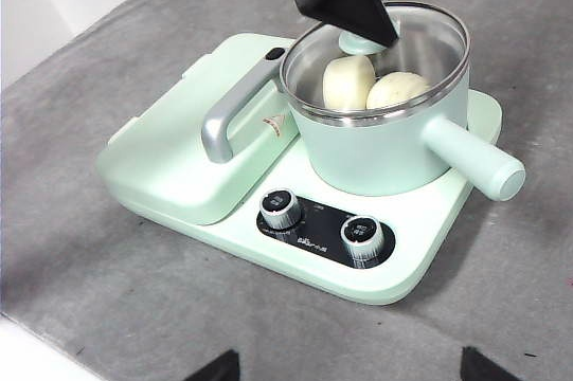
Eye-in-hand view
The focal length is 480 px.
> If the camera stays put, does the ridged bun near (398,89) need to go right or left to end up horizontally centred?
left
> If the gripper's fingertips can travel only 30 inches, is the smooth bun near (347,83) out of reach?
no
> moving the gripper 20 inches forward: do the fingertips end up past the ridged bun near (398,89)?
yes
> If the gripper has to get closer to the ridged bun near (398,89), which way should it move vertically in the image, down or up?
up
